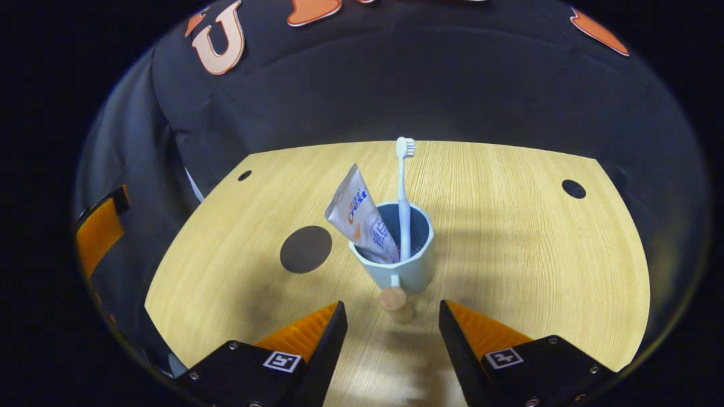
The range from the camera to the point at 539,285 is 6.9 inches.
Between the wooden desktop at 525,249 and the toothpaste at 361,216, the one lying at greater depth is the wooden desktop.
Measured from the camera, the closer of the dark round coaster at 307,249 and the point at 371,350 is the point at 371,350.
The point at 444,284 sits 9.0 inches from the camera.
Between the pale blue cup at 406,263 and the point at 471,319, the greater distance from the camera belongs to the pale blue cup at 406,263.
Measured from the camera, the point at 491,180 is 12.5 inches away.
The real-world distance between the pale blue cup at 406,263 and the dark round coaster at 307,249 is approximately 8.5 inches.
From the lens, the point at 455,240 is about 10.4 inches away.
